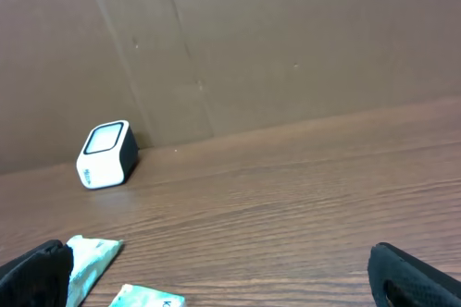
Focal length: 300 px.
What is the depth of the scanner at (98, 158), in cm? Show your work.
Actual size ~ 12.4 cm
Edge pixels: (76, 166), (137, 146)
Size in pixels = sqrt((137 - 76)**2 + (166 - 146)**2) = 64 px
Distance from the camera = focal length * actual size / size in pixels = 300 * 12.4 / 64 = 58.1 cm
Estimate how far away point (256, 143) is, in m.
0.57
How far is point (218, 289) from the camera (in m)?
0.30
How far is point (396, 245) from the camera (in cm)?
29.7
